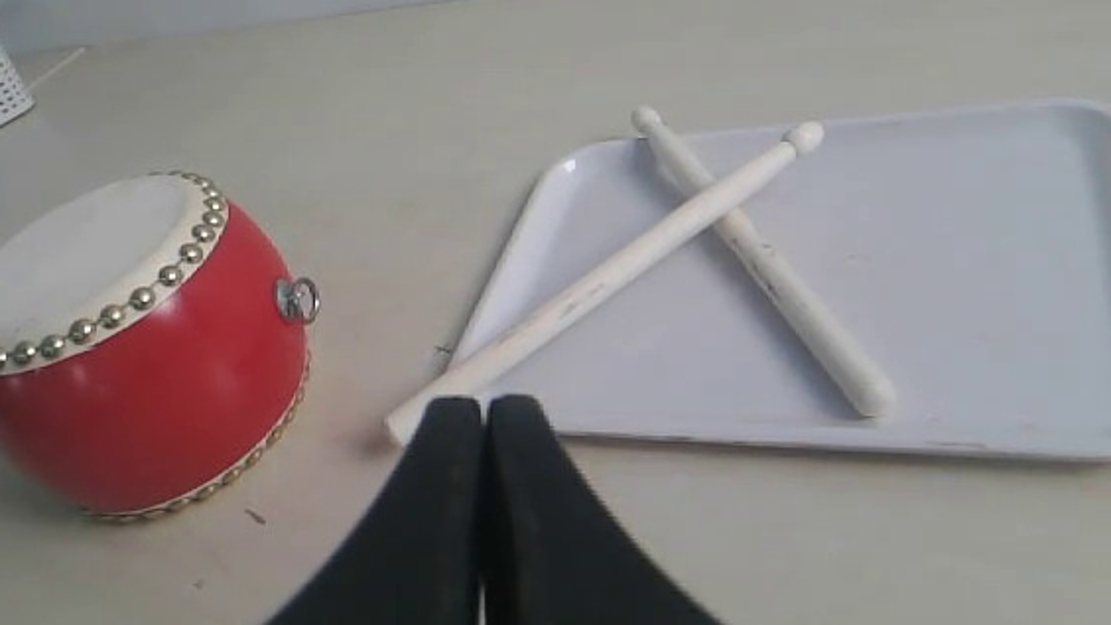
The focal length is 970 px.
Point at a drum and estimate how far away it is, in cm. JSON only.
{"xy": [123, 346], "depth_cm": 36.6}
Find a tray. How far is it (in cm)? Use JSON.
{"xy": [950, 231], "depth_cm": 39.1}
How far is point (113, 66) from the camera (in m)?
0.971
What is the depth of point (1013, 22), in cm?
50.2
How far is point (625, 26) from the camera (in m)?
0.652
